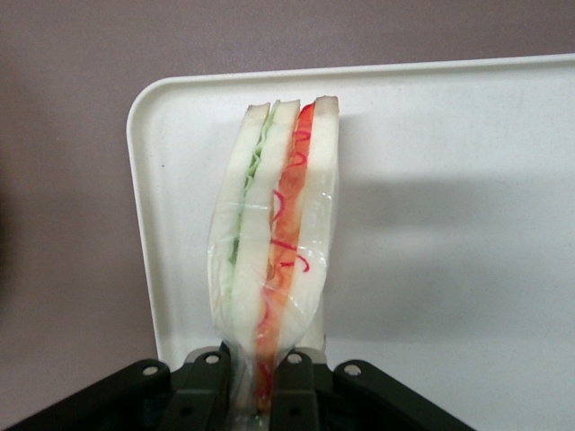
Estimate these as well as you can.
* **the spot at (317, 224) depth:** 0.14 m.
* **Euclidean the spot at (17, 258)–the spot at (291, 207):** 0.25 m.
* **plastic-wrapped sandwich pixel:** (273, 233)
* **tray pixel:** (449, 206)
